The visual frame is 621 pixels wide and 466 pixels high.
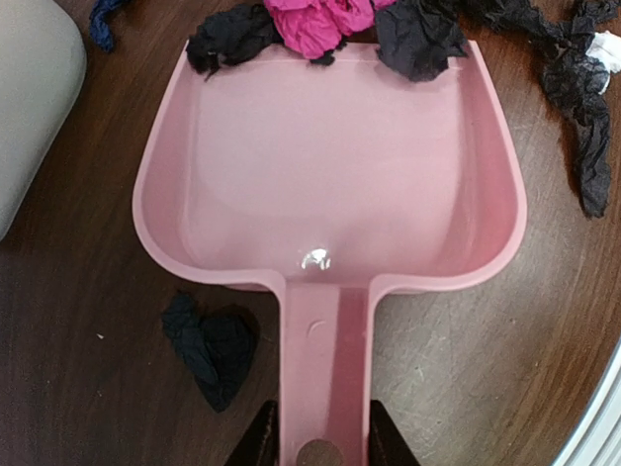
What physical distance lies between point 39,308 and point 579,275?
325mm

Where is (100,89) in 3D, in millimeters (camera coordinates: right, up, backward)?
(-125, 86, -159)

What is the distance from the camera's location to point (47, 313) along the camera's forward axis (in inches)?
6.36

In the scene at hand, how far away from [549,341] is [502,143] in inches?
4.45

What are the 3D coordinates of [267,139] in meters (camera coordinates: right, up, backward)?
(-0.019, 0.041, -0.142)

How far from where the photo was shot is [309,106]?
0.142 m

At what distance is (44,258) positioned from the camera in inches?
6.35

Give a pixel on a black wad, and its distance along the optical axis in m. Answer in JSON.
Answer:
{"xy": [213, 344], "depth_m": 0.143}

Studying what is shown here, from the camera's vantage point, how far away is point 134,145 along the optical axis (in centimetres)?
15.6

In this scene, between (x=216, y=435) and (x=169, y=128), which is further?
(x=216, y=435)

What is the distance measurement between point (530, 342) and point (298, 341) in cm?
13.3

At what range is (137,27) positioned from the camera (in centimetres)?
15.8

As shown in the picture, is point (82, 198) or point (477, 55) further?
point (82, 198)

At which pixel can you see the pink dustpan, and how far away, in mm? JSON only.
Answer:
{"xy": [329, 184], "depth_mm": 137}

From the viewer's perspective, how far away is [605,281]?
0.138 meters

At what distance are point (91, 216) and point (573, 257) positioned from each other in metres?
0.265

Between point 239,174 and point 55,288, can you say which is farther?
point 55,288

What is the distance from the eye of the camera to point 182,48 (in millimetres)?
155

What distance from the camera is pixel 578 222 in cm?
14.0
